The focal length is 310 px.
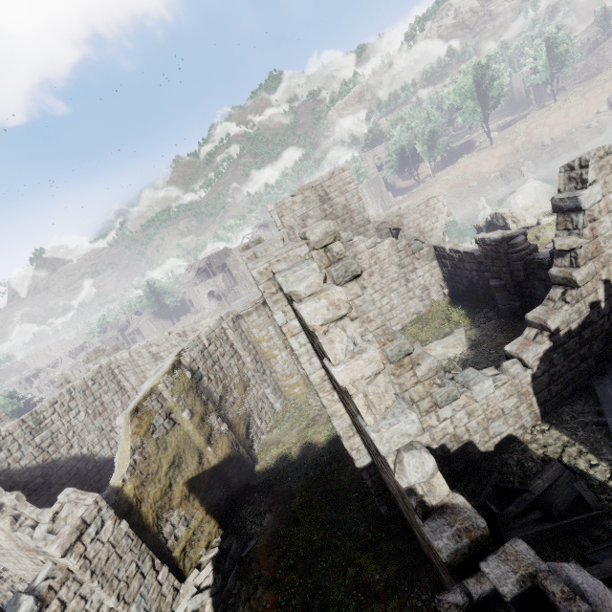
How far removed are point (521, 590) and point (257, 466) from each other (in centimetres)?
1189

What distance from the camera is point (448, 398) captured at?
8.11 metres

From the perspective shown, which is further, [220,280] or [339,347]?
[220,280]

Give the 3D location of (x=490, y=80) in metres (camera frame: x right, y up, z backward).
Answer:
(26.00, 31.81, -43.22)

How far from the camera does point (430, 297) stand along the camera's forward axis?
18.1 meters

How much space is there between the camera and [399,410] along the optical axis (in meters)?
4.64

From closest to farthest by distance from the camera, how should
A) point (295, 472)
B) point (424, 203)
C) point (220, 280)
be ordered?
point (295, 472), point (424, 203), point (220, 280)

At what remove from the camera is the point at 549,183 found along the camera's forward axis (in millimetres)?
33938

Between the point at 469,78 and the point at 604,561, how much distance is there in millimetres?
58226

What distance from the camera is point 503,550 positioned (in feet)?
12.7

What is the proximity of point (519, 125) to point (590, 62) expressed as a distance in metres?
15.6

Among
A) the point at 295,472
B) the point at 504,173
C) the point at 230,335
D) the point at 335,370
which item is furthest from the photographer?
the point at 504,173

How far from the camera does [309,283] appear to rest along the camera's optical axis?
16.6ft

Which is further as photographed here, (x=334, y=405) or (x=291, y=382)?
(x=291, y=382)

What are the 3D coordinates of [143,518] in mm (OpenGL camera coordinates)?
(-4999, -6562, -9438)

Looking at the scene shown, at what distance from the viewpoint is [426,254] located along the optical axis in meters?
17.6

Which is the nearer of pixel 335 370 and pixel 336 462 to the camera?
pixel 335 370

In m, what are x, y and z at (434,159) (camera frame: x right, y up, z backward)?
(22.66, 25.86, -53.91)

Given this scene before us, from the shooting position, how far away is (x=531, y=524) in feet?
22.9

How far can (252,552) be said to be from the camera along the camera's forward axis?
10328 millimetres

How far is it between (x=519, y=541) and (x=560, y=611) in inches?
27.5

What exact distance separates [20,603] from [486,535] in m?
9.95

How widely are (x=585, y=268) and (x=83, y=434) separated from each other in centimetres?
2352
